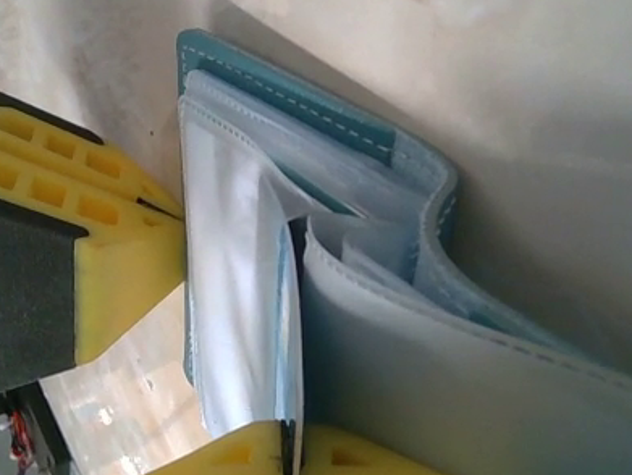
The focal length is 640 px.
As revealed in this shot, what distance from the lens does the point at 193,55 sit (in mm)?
131

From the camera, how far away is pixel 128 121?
0.18 m

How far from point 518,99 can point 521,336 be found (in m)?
0.03

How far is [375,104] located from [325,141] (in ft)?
0.03

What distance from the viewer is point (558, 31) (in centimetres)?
7.5

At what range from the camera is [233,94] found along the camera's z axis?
0.12 metres

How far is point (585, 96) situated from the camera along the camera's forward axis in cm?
7.4

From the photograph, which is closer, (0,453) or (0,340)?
(0,340)

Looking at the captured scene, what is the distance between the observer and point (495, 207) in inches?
3.49

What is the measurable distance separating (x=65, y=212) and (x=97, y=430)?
0.693 feet

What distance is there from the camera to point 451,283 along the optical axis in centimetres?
8.2

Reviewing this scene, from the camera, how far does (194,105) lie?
12.5 centimetres

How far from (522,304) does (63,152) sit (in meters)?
0.12

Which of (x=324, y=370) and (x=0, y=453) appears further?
(x=0, y=453)

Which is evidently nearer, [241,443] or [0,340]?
[241,443]

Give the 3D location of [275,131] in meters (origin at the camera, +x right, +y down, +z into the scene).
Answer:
(-0.007, -0.018, 0.110)

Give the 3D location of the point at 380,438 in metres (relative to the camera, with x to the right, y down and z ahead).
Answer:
(0.009, 0.027, 0.086)
